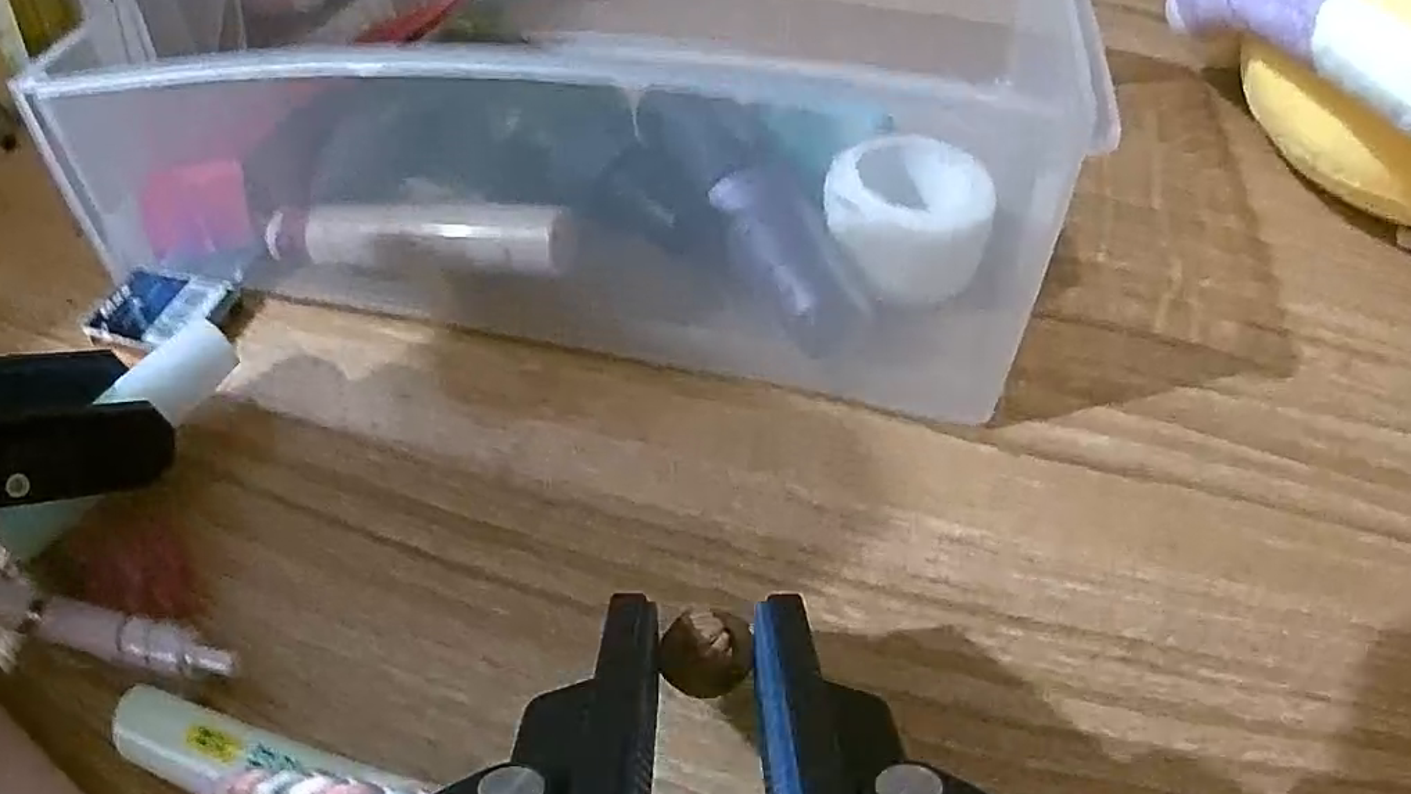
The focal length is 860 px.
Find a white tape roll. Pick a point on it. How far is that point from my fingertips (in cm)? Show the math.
Where the fingertips would meet: pixel (701, 649), depth ~ 12.9 cm
White tape roll: pixel (905, 203), depth ~ 13.2 cm
Forward = object depth - fingertip depth = 13.2 - 12.9 = 0.3 cm
Right of the fingertips ~ 3.3 cm
Down from the fingertips ~ -7.0 cm
Total distance = sqrt(forward**2 + right**2 + down**2) = sqrt(0.3**2 + 3.3**2 + (-7.0)**2) = 7.7 cm
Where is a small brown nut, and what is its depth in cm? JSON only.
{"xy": [706, 653], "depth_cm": 12.2}
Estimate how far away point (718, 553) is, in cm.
15.5
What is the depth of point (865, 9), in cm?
25.3
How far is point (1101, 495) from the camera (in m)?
0.157
